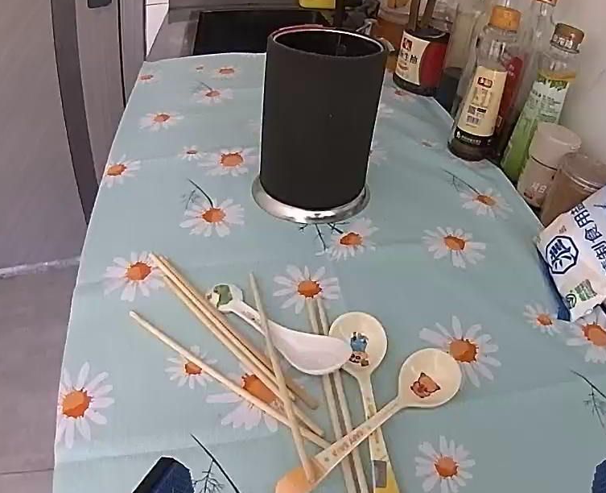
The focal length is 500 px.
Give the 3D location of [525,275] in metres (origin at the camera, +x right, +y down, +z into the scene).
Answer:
(0.207, 0.024, 0.431)

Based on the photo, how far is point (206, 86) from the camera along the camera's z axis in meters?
0.731

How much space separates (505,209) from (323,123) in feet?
0.773

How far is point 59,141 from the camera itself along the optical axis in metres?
1.395

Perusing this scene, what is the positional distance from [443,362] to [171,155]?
394 millimetres

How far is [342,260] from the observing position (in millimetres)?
434

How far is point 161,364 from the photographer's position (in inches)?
13.41

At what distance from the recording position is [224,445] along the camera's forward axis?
0.963ft

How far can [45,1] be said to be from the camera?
111.4 centimetres

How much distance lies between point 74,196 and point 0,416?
2.369 ft

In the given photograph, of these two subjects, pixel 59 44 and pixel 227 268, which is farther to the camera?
pixel 59 44

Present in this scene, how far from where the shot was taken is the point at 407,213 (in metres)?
0.496

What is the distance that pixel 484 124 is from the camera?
56.5cm

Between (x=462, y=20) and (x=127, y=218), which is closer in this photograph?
(x=127, y=218)

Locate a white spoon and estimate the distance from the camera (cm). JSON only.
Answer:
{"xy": [306, 349], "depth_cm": 34.9}

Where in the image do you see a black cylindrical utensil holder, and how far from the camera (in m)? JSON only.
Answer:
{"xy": [319, 118], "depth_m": 0.414}

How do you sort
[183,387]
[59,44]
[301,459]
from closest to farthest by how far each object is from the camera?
[301,459], [183,387], [59,44]

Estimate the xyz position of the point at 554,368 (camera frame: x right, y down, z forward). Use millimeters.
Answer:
(197, 93, 347)

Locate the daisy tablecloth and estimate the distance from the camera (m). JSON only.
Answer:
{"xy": [475, 445], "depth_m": 0.296}

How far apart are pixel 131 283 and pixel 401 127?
41.6 centimetres
